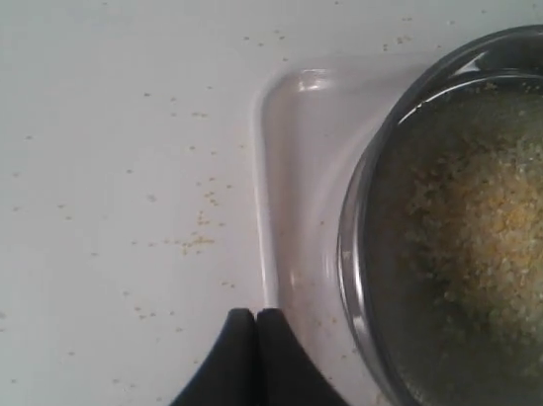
[request] Give me the fingertip distance to the sieve. Answer in a sentence.
[reply] From the end effector fingertips to the sieve it is 17.4 cm.
